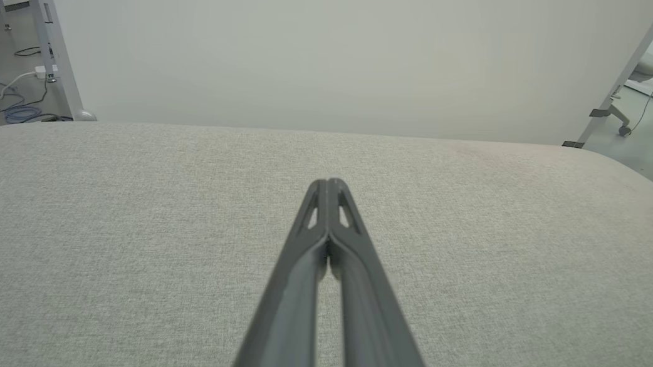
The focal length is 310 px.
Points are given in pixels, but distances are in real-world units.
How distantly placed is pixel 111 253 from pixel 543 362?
12.83 inches

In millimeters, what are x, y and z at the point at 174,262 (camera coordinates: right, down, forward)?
(-117, 60, 233)

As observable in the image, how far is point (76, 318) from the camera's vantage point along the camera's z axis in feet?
0.62

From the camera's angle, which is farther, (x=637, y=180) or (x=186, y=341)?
(x=637, y=180)

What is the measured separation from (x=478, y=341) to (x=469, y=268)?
6.4cm

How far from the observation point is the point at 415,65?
62.5cm

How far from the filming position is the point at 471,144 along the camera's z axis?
509 millimetres

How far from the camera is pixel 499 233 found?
12.43 inches

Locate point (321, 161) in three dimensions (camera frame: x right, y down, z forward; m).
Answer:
(-0.006, -0.028, 0.378)

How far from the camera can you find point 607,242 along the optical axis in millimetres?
336

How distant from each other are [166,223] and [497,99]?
71.5 centimetres

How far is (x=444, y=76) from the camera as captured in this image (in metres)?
0.65

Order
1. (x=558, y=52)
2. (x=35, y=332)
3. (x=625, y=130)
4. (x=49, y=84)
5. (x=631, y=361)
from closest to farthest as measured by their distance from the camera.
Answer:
(x=35, y=332)
(x=631, y=361)
(x=558, y=52)
(x=49, y=84)
(x=625, y=130)

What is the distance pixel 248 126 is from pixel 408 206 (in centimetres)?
46.6

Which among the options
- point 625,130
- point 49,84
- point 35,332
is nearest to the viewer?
point 35,332

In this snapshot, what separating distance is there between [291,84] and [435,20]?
0.31 meters

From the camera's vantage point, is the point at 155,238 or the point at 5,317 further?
the point at 155,238

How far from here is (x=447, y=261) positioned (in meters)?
0.27

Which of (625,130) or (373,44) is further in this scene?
(625,130)

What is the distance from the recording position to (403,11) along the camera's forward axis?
55.9 centimetres

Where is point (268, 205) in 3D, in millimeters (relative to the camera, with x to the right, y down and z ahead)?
(-56, 21, 297)

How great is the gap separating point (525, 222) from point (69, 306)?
41.3 cm

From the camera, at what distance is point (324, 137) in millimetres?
445
